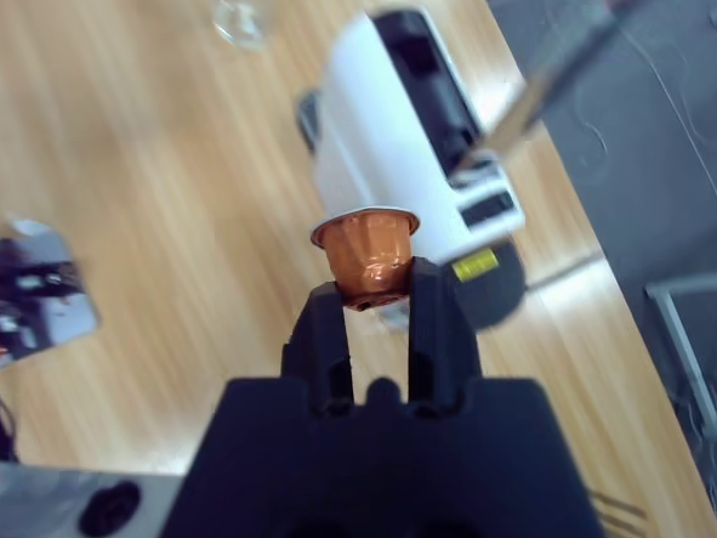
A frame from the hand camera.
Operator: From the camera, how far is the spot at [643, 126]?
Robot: 1.860 meters
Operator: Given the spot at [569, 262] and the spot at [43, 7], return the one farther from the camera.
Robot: The spot at [569, 262]
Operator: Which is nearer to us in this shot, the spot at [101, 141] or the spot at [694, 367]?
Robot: The spot at [101, 141]
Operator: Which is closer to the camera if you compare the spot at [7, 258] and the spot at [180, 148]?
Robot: The spot at [7, 258]
